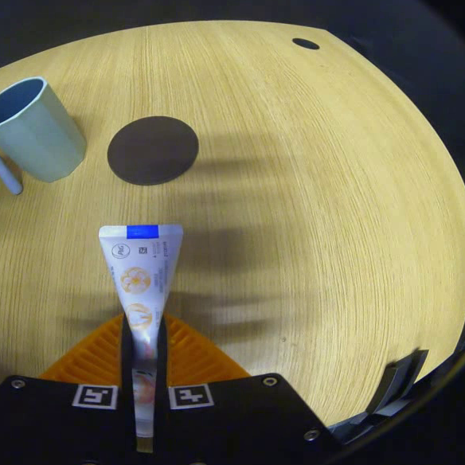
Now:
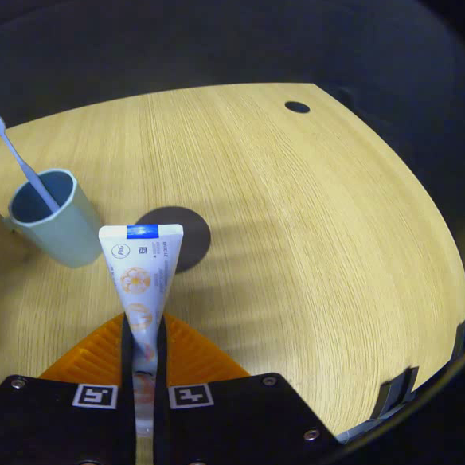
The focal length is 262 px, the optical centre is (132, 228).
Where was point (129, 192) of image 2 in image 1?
[114, 105]
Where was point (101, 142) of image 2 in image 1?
[91, 67]
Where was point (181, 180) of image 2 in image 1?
[171, 93]
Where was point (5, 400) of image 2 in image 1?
on the gripper
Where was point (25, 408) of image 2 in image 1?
on the gripper
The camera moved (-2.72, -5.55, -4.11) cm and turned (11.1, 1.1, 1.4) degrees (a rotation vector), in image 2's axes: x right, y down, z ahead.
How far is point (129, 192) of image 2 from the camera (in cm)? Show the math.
Match in image 1: (114, 105)
Lens distortion: too large to triangulate
Depth by eye ≈ 37.7 cm
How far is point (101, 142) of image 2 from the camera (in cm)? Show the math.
Match in image 1: (91, 67)
Lens distortion: too large to triangulate
Depth by eye ≈ 47.0 cm
